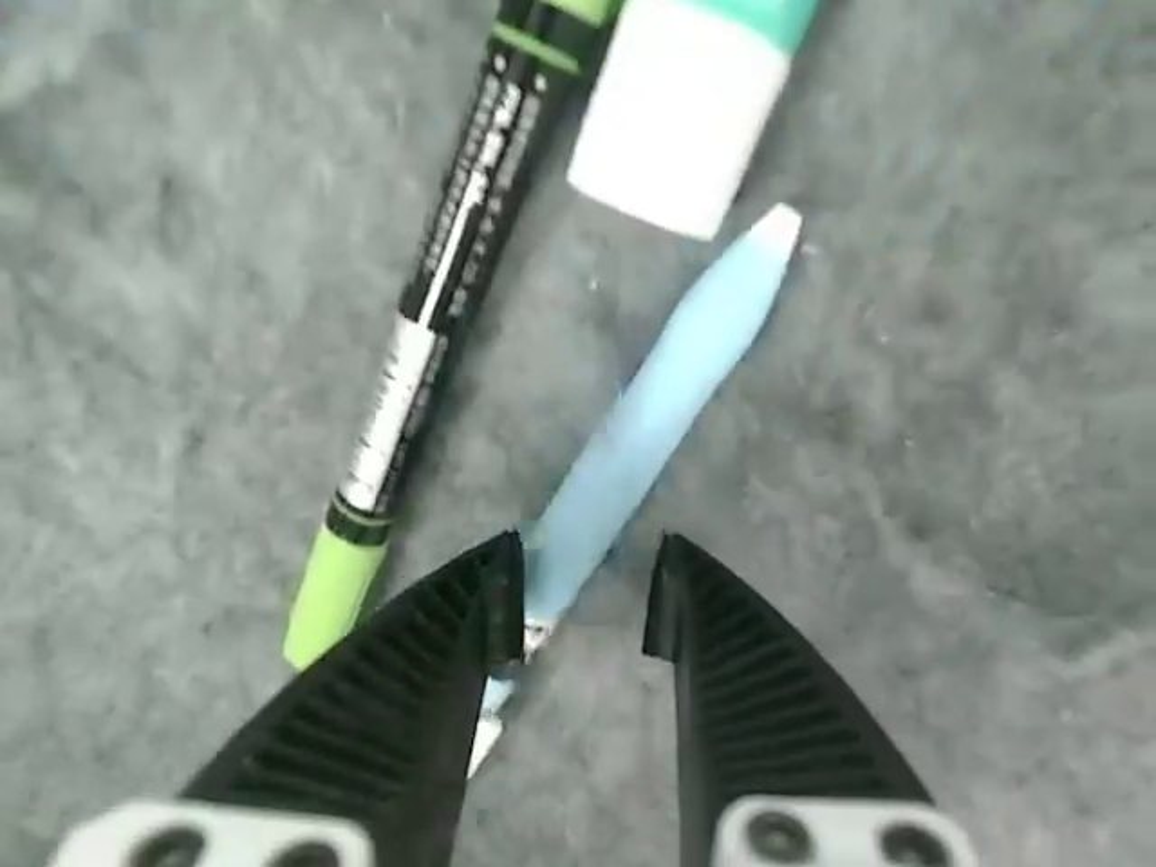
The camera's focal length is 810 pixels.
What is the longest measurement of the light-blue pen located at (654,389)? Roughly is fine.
7 cm.
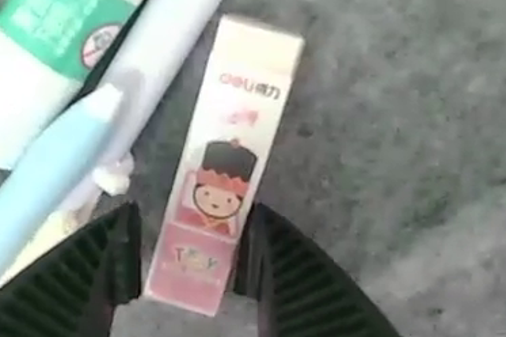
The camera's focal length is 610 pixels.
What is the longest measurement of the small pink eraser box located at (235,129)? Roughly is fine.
6 cm.
